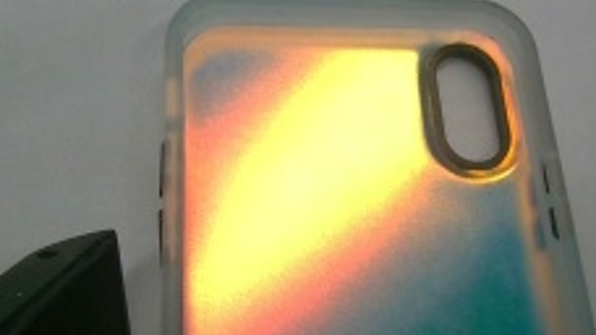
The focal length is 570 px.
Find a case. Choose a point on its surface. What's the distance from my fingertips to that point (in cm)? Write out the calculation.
Where the fingertips would meet: pixel (395, 253), depth ≈ 11.2 cm
Case: pixel (367, 323), depth ≈ 10.5 cm
Ahead = object depth - fingertip depth = 10.5 - 11.2 = -0.7 cm
Right of the fingertips ≈ -0.6 cm
Down from the fingertips ≈ 1.3 cm
Distance = √(ahead² + right² + down²) = √((-0.7)² + (-0.6)² + 1.3²) = 1.6 cm
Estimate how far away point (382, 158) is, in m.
0.116
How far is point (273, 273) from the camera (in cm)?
10.5
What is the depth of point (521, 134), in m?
0.124
